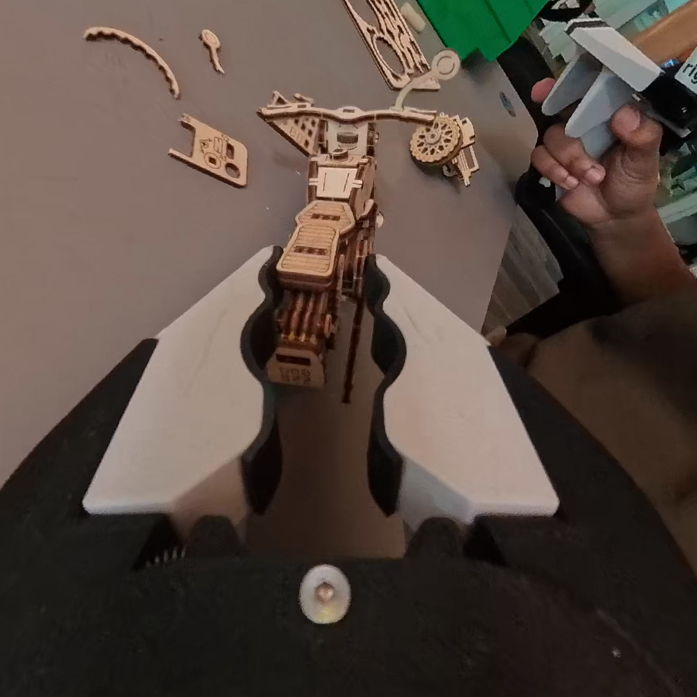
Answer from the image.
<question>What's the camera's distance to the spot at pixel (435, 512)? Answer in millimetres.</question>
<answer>73 millimetres</answer>
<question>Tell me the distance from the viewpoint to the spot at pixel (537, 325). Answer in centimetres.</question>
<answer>48.8 centimetres</answer>
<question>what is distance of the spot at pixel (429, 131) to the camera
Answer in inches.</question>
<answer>11.2 inches</answer>
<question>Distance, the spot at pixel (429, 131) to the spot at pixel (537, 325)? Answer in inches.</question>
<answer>11.1 inches</answer>
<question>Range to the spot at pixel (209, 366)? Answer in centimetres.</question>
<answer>8.7 centimetres</answer>
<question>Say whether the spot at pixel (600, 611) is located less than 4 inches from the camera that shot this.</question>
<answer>yes</answer>
